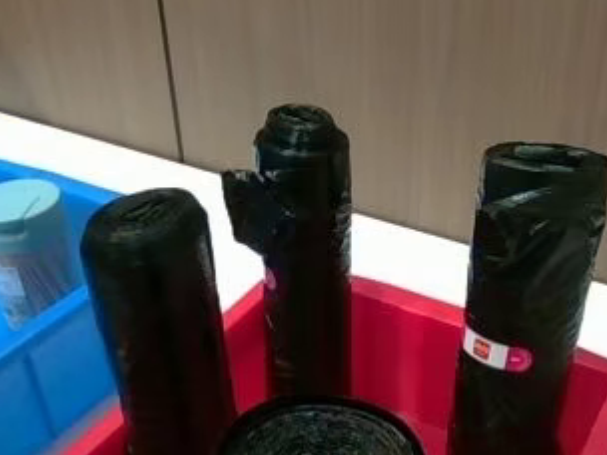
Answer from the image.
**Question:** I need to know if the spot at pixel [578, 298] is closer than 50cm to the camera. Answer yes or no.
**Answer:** yes

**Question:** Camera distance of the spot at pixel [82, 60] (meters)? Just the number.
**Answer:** 0.678

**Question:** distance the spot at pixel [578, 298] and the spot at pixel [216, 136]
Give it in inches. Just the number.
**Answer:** 15.7

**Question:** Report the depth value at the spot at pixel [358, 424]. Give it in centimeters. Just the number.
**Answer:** 17.1

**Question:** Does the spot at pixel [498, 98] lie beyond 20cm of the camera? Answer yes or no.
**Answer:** yes

